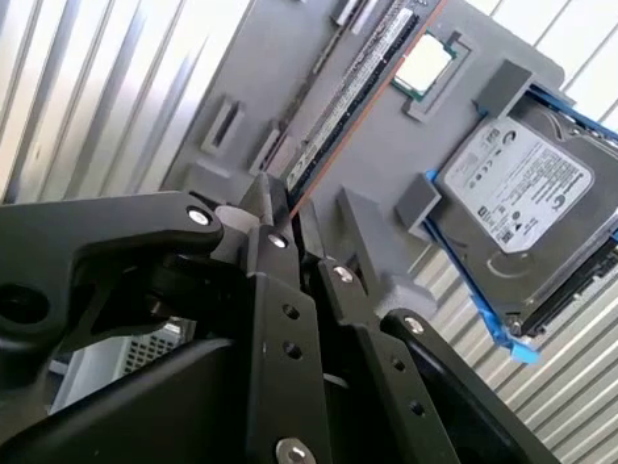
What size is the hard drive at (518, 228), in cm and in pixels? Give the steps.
Real span: about 10.4 cm
Edge pixels: (471, 286), (596, 134)
Apparent span = sqrt((596 - 471)^2 + (286 - 134)^2) = 197 px
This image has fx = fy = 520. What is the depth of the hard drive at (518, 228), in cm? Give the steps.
Distance = focal length * real span / apparent span = 520 * 10.4 / 197 = 27.5 cm
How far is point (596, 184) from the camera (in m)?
0.253
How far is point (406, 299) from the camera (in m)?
0.268
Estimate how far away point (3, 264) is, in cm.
7.0
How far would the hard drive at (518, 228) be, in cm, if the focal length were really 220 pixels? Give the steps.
Distance = focal length * real span / apparent span = 220 * 10.4 / 197 = 11.6 cm
